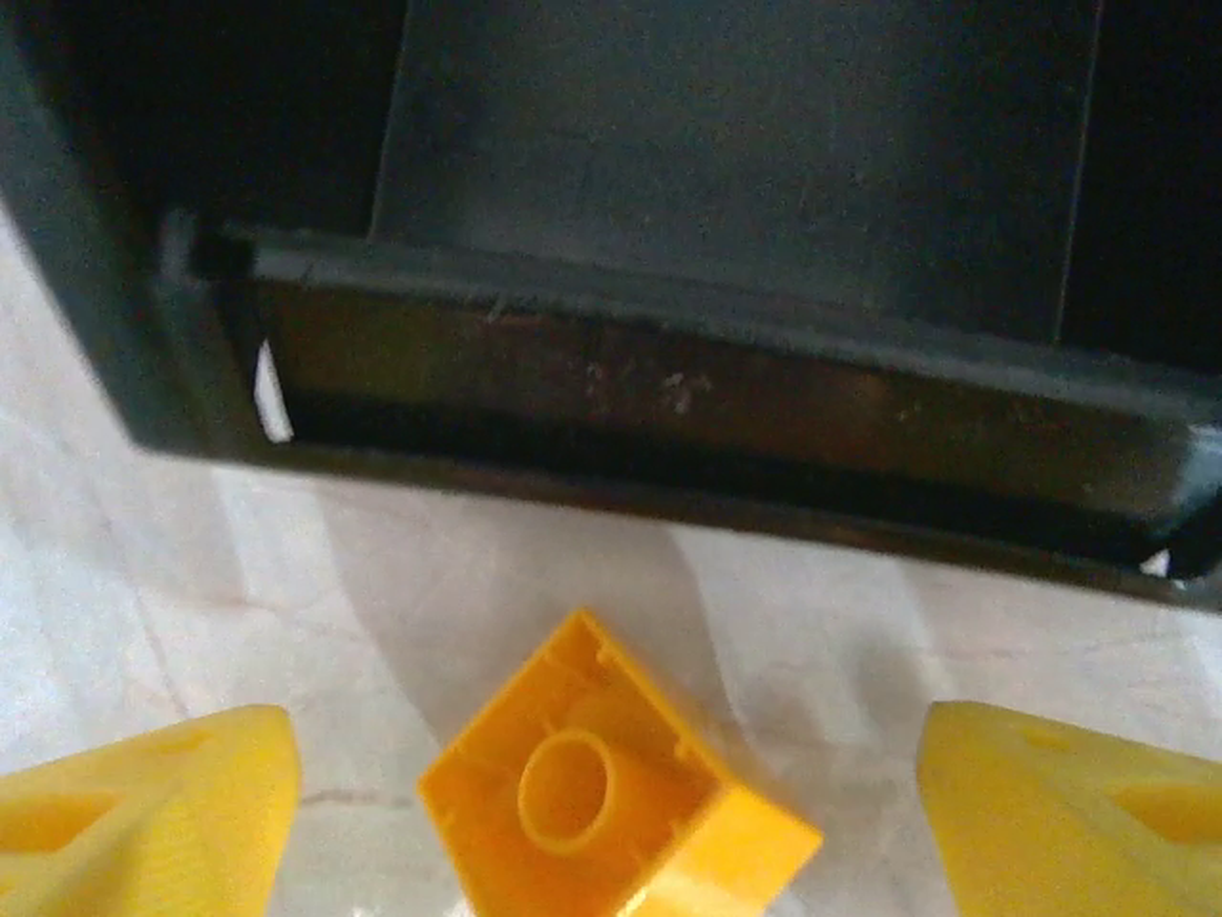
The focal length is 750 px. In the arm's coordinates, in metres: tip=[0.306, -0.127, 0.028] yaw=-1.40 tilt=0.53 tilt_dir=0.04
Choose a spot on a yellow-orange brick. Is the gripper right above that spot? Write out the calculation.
Yellow-orange brick: pixel (611, 793)
Where the gripper would land: (606, 744)
Error right in the picture ≈ 0.000 m
Error up in the picture ≈ -0.002 m
Picture right, in the arm's axes = (cos(yaw), sin(yaw)) = (cos(-1.40), sin(-1.40)) = (0.170, -0.985)
Picture up, in the arm's axes = (-sin(yaw), cos(yaw)) = (0.985, 0.170)
Move = error right * picture right + error up * picture up = 0.000 * (0.170, -0.985) + (-0.002) * (0.985, 0.170) = (-0.002, 0.000) m
Target = tip + move = (0.306, -0.127) + (-0.002, 0.000) = (0.304, -0.127) m
Length of the move = sqrt((-0.002)^2 + 0.000^2) = 0.002 m
Lined up (within 0.02 m)? 0.002 < 0.02, so yes
